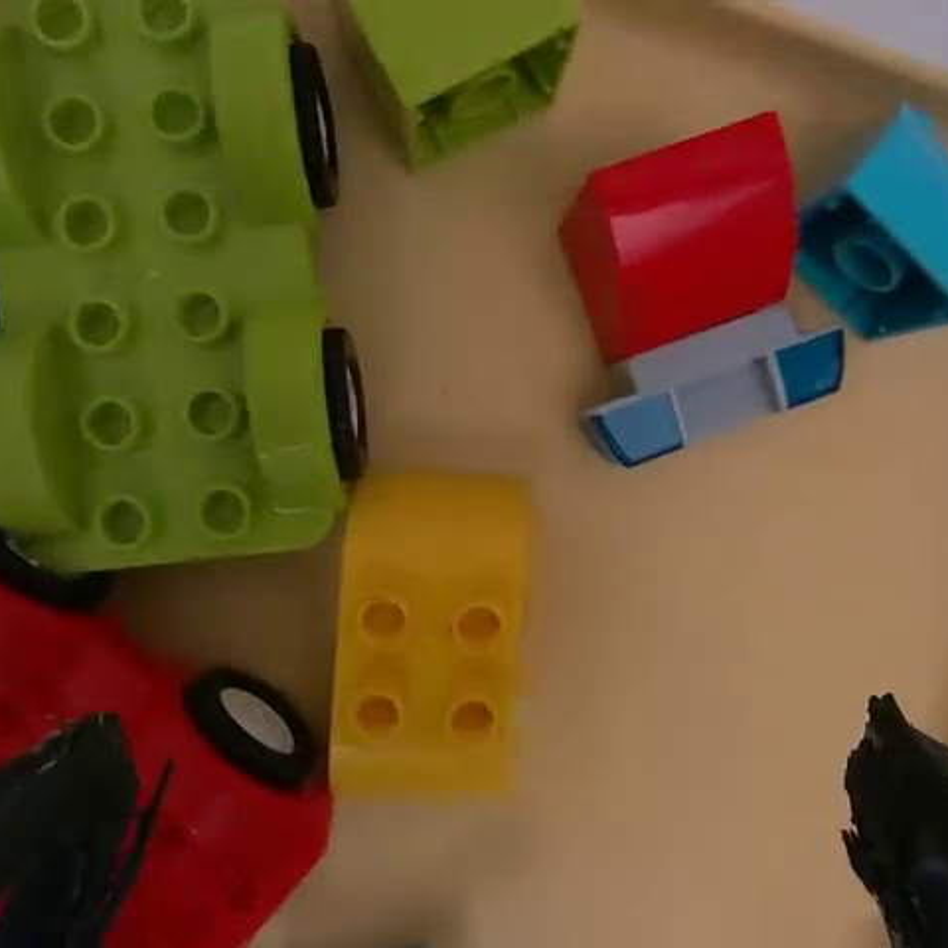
- the yellow block at <429, 638> grasp width: 3.1 centimetres
- the yellow block at <429, 638> tip-to-tip length: 5.8 centimetres
